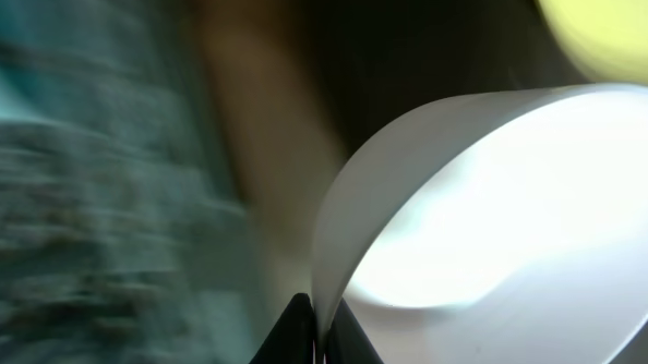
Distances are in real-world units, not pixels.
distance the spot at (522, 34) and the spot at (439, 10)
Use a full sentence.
The 3D distance between the spot at (522, 34) and the spot at (439, 10) comes to 0.049 m.
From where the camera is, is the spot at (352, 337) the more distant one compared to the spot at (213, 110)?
no
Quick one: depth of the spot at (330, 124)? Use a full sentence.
In camera coordinates, the spot at (330, 124) has a depth of 0.224 m.
